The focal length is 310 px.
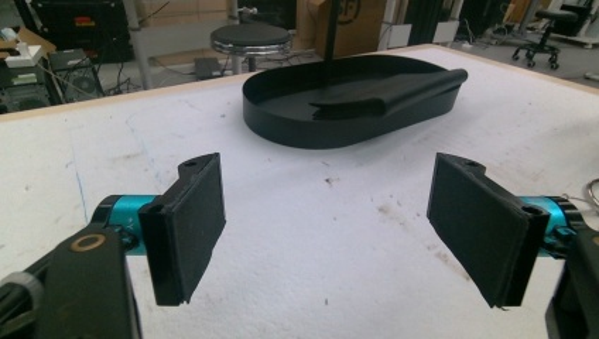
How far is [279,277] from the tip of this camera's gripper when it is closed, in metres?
0.09

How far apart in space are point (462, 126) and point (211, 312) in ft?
1.08

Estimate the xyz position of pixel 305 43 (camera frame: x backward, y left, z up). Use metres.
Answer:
(-2.795, -0.055, 1.155)

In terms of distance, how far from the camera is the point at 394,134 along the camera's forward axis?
0.33 meters

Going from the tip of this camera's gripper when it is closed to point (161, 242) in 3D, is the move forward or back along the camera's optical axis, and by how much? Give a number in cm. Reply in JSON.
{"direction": "back", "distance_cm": 4.4}

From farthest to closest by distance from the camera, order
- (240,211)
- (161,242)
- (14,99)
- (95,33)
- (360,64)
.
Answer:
1. (95,33)
2. (14,99)
3. (360,64)
4. (240,211)
5. (161,242)

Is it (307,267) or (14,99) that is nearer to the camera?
(307,267)

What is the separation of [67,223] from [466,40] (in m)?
3.95

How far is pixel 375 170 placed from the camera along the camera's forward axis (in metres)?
0.27

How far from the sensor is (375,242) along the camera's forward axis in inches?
8.12

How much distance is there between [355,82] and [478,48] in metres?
3.36

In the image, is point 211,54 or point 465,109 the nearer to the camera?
point 465,109

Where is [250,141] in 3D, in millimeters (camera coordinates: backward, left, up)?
(-303, 48, 27)

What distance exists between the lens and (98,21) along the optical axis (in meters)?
2.10

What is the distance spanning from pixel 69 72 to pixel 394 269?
63.60 inches

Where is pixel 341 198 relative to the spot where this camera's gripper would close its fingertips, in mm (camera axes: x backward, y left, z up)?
(-127, -23, -15)

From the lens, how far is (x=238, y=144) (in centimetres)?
29.8

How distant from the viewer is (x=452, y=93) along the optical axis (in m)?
0.37

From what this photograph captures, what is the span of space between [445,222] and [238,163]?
203 mm

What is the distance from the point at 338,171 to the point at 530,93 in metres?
0.38

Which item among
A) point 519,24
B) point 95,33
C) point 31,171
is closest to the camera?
point 31,171

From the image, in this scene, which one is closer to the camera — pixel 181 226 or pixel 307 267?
pixel 181 226

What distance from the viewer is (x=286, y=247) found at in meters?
0.20

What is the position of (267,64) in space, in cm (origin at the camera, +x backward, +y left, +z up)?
(-247.0, 25.9, 84.9)

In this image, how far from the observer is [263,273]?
183mm

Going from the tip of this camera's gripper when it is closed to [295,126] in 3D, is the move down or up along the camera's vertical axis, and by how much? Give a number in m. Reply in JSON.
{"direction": "up", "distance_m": 0.047}

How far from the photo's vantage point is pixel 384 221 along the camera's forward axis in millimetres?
223
